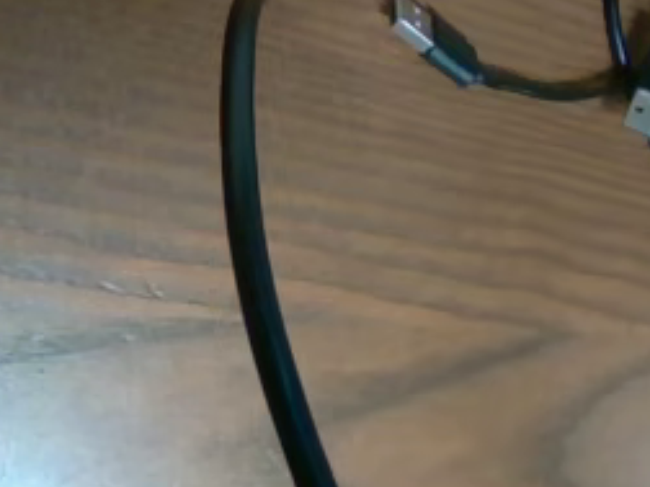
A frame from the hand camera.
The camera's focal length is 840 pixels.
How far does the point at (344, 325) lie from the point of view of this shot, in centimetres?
Roughly 23.4 centimetres
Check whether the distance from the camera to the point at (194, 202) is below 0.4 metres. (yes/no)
Yes
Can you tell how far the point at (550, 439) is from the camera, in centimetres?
Roughly 27.5 centimetres
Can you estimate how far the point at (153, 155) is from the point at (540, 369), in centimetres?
Roughly 14.3 centimetres
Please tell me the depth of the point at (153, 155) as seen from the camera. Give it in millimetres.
Roughly 204 millimetres
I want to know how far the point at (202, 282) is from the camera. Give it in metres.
Roughly 0.214 metres
